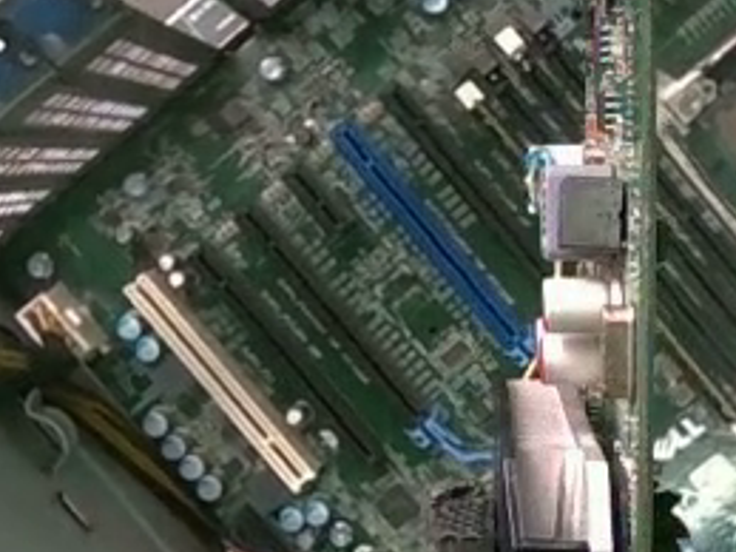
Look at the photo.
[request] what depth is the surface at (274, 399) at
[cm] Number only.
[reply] 37.7
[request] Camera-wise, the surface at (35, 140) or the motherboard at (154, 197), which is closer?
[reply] surface at (35, 140)
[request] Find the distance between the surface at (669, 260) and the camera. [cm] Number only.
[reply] 36.1
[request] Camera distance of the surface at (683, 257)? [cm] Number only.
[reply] 36.0
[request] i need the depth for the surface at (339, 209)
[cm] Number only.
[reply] 36.4
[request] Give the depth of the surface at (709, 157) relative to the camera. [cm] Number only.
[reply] 35.6
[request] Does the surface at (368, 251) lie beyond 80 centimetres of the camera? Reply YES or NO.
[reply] NO
